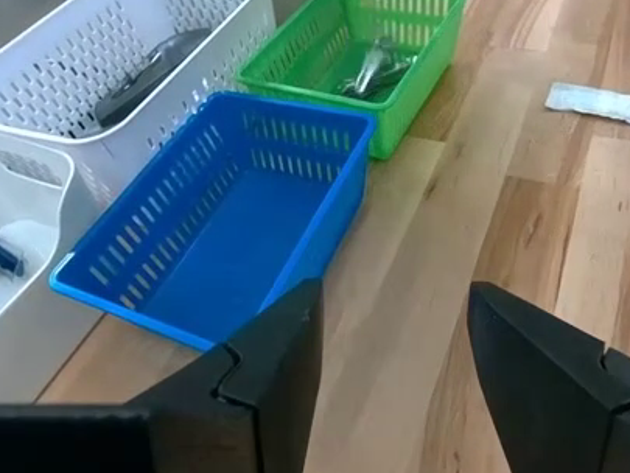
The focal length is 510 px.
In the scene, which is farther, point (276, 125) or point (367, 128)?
point (276, 125)

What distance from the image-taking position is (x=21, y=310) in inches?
9.72

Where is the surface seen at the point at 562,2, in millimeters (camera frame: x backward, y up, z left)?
(-409, 200, -212)

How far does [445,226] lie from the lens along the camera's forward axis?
28.9 cm

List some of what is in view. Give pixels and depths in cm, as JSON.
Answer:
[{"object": "blue tray", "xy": [224, 227], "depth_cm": 31.8}]

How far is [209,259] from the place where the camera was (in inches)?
12.04

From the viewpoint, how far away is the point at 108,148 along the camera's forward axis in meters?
0.263

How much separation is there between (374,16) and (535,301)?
266 millimetres

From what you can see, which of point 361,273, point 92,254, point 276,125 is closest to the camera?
point 92,254

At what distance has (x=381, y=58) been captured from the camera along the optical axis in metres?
0.389

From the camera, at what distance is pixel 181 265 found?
30.7 cm

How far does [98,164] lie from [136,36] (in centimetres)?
20.6

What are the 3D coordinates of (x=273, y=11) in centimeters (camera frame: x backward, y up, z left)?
(-35.9, 16.1, 3.0)

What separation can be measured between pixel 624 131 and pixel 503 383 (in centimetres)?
29.1

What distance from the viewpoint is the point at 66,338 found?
278 millimetres

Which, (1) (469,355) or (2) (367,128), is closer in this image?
(1) (469,355)

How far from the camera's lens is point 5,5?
2.938 meters

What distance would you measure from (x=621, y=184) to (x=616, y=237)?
0.133 feet
